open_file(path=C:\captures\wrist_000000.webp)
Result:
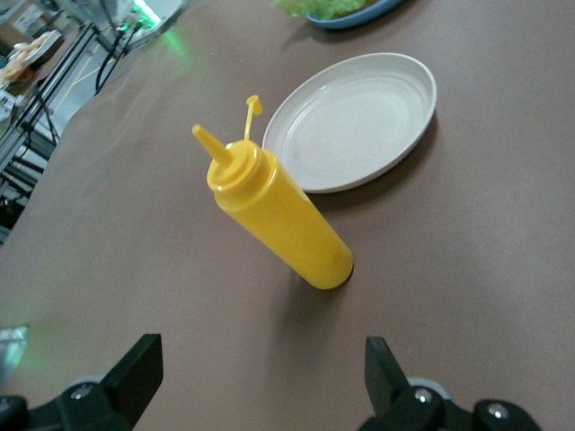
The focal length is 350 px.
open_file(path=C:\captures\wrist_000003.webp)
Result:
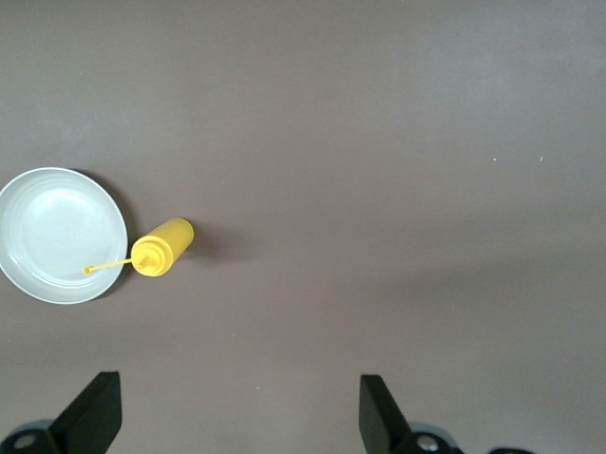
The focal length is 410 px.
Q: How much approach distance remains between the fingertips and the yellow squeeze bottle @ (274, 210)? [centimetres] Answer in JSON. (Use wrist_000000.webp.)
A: {"answer_cm": 5.6}
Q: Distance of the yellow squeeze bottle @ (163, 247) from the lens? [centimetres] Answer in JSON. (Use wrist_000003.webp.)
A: {"answer_cm": 45.7}
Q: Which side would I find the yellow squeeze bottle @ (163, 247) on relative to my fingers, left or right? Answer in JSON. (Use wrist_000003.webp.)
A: {"answer": "left"}
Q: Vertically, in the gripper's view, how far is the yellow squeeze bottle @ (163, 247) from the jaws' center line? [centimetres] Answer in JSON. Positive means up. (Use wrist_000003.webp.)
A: {"up_cm": 1.2}
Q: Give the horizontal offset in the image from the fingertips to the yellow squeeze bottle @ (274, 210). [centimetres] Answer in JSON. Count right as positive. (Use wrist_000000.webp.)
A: {"right_cm": 0.2}
